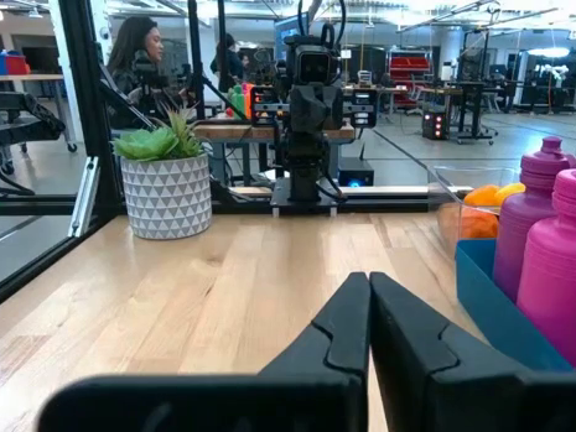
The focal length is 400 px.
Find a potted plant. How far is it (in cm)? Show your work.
Location: (164, 156)
Endpoints: (156, 131), (178, 237)
Apparent size = √((178 - 156)² + (237 - 131)²) = 108 px
Physical size ≈ 16.7 cm
Depth = focal length · physical size / apparent size = 400 · 16.7 / 108 = 61.9 cm
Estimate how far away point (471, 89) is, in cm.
567.8
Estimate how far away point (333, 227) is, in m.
0.69
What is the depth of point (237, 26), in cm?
465.1
